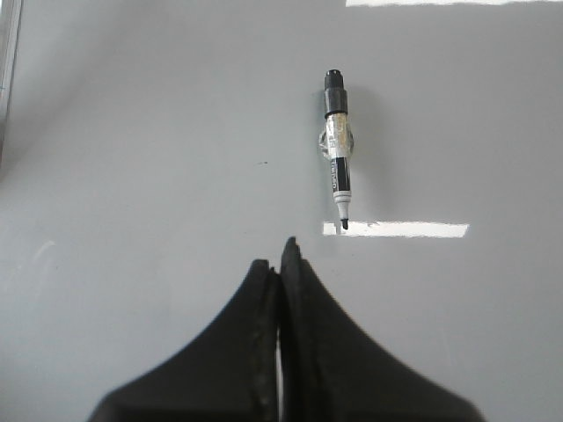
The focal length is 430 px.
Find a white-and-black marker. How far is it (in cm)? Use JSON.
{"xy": [337, 141], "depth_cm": 35.2}
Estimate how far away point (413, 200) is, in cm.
36.9
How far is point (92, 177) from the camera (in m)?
0.375
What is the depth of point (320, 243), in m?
0.364
